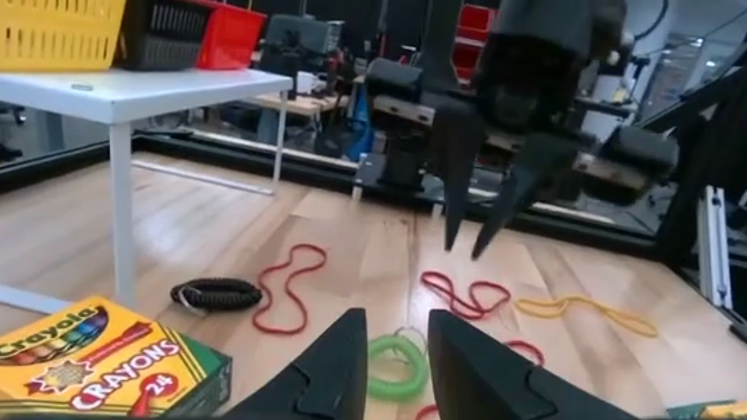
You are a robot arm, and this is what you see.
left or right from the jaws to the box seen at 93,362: Left
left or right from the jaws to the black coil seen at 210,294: Left
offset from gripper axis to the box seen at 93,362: 13cm to the left, 6cm down
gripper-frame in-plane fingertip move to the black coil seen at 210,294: 11cm to the left, 8cm down
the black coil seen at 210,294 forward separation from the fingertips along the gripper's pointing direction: 18cm
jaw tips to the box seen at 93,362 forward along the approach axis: 8cm
